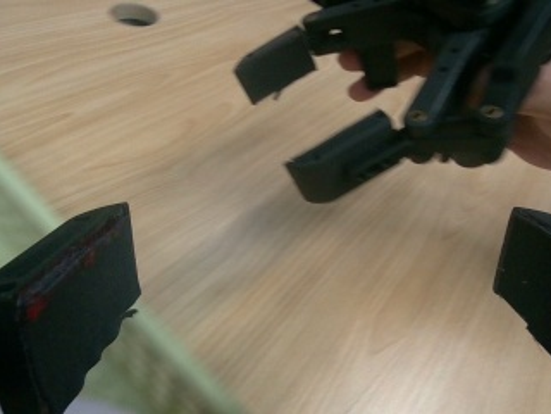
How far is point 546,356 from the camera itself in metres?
0.259

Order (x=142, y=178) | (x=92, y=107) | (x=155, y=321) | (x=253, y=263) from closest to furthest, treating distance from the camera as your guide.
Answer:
(x=155, y=321)
(x=253, y=263)
(x=142, y=178)
(x=92, y=107)

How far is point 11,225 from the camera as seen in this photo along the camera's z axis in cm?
22.4

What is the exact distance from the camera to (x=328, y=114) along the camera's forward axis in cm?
37.5

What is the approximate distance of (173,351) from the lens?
0.203 meters

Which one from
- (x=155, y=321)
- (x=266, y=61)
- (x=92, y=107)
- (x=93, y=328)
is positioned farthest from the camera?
(x=92, y=107)

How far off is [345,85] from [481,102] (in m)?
0.313

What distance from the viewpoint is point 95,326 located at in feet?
0.233

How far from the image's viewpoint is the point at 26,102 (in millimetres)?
291

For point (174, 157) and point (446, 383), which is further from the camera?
point (174, 157)

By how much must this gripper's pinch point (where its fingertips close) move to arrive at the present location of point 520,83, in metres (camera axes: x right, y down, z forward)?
(0.072, -0.048, 0.012)

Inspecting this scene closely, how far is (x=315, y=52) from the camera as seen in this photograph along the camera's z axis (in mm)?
196

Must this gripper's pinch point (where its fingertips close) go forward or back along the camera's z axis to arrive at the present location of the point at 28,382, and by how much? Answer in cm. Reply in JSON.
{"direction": "back", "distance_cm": 5.6}

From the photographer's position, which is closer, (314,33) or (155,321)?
(314,33)

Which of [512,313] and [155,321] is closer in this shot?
[155,321]

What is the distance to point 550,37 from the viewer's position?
0.142m

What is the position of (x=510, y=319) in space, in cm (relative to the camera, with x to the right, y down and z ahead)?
(17.3, 8.3, 27.0)

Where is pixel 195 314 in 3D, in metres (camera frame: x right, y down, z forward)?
(-0.047, 0.063, 0.219)

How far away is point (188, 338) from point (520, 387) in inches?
8.46

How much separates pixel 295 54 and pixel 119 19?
1.009 ft

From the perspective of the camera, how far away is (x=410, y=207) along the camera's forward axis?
0.320 metres

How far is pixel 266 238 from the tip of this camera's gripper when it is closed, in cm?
15.5

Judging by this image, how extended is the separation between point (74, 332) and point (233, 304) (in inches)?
6.62

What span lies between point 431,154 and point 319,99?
27.0 cm

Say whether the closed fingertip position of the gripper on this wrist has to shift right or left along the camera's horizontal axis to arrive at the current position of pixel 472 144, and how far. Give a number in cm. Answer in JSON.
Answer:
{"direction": "right", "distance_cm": 5.7}

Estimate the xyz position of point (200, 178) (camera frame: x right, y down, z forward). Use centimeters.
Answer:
(-5.7, -2.2, 28.5)

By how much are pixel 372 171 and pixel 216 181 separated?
172mm
